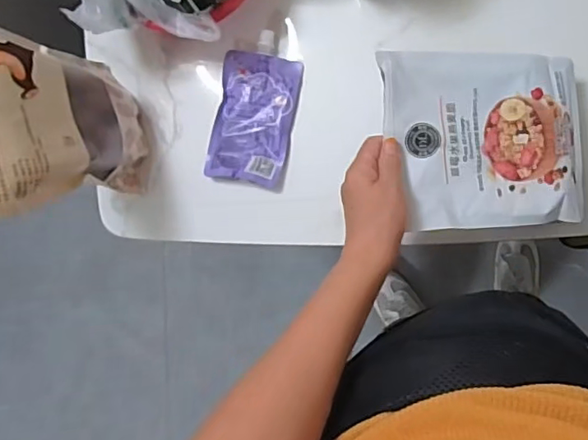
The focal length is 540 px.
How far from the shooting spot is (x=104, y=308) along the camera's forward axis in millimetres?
1526

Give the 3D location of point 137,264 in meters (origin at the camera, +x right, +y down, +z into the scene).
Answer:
(-0.377, 0.106, 1.482)

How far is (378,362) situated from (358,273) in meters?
0.075

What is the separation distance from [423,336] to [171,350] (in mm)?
1165

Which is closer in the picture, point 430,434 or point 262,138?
point 430,434

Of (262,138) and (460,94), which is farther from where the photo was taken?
(262,138)

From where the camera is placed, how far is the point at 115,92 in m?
0.627

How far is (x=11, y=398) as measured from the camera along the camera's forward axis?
1.577 metres

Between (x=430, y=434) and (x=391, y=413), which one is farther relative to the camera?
(x=391, y=413)

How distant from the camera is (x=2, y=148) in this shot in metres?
0.499

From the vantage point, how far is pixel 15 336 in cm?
155.4

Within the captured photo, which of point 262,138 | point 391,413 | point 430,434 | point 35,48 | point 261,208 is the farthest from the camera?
point 261,208

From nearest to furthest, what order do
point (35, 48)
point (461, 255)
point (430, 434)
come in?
1. point (430, 434)
2. point (35, 48)
3. point (461, 255)

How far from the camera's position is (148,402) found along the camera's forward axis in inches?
59.15

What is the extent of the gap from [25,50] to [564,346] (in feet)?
1.730

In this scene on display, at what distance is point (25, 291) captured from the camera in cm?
154.4

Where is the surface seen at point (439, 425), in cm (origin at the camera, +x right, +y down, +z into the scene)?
(9.5, 13.1, 34.9)

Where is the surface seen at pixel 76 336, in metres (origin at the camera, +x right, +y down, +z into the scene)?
(-0.535, 0.291, 1.549)

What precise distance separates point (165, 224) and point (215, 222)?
5.4 cm

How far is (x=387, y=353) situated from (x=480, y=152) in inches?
8.05

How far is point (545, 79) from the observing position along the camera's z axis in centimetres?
49.1

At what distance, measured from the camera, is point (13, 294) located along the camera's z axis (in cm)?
154.7

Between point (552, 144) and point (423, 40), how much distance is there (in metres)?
0.206
